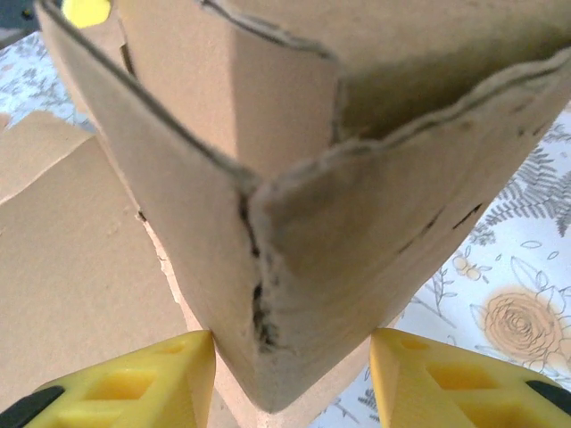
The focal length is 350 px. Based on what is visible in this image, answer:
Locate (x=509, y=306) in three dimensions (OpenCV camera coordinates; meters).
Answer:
(0.136, 0.057, 0.212)

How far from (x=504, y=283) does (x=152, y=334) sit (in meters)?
0.23

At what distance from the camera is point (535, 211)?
24.3 cm

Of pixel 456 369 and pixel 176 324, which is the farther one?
pixel 176 324

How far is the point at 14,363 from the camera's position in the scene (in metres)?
0.23

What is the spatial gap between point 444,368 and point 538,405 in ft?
0.06

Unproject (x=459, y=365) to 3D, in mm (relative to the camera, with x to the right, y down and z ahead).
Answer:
(35, 31, 71)

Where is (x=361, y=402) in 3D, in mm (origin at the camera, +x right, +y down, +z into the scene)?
(41, 106, 194)

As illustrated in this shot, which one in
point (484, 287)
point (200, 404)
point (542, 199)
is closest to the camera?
point (200, 404)

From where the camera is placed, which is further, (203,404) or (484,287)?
(484,287)

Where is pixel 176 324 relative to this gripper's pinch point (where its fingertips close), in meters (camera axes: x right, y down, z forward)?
(-0.077, 0.039, 0.141)

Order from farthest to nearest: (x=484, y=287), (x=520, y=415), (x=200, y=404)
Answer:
1. (x=484, y=287)
2. (x=200, y=404)
3. (x=520, y=415)

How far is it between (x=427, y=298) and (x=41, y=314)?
0.26 meters

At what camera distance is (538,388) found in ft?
0.20

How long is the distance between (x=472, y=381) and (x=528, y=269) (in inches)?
7.59

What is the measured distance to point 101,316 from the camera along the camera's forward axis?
0.788ft

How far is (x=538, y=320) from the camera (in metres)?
0.21

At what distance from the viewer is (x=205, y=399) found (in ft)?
0.27

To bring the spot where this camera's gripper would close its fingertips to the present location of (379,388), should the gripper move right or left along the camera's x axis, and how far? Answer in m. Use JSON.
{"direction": "right", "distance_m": 0.021}

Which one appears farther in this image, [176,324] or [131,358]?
[176,324]

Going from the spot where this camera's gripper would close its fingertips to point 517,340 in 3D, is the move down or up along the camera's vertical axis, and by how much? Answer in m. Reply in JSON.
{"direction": "down", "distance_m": 0.038}

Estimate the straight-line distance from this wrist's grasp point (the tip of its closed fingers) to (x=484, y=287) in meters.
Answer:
0.18

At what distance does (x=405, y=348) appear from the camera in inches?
3.00

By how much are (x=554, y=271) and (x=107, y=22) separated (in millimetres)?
343

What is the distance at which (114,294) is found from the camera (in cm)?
24.8

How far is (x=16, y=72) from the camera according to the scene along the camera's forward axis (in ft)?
1.37

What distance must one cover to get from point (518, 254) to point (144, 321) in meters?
0.26
